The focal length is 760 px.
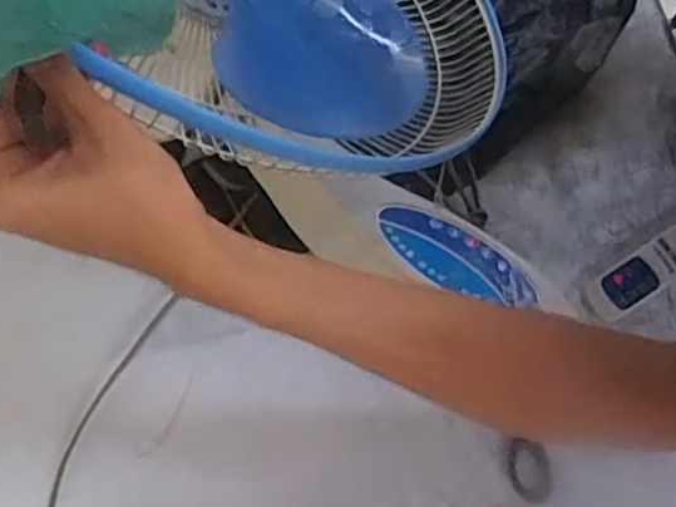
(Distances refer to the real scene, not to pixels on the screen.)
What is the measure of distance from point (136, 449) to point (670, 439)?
400 mm

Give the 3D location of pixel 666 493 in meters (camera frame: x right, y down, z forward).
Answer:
(0.245, 0.179, 0.558)

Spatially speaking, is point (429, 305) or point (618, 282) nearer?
point (429, 305)

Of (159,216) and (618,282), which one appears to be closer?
(159,216)

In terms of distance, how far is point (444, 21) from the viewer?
65.3 cm

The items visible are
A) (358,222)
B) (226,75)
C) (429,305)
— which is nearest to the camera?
(429,305)

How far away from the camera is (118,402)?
2.011 ft

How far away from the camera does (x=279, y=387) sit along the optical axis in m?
0.61

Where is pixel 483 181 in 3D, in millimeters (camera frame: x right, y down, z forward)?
(123, -61, 640)

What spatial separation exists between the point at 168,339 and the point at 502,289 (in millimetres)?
268

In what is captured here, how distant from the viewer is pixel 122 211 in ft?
1.10

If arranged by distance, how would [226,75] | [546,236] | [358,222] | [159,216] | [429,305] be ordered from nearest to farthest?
1. [159,216]
2. [429,305]
3. [226,75]
4. [358,222]
5. [546,236]

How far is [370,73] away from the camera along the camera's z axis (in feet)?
1.63

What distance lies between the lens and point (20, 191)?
1.066ft

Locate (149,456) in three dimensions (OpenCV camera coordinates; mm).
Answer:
(-147, 158, 603)

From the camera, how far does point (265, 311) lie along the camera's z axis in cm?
35.6

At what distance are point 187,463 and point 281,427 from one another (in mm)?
77

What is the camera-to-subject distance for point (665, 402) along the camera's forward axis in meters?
0.38

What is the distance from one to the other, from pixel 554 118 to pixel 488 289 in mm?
189

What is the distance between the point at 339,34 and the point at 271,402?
28.8 cm

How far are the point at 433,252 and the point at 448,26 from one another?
0.690ft

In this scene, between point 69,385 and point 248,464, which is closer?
point 248,464

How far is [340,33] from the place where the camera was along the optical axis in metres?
0.51
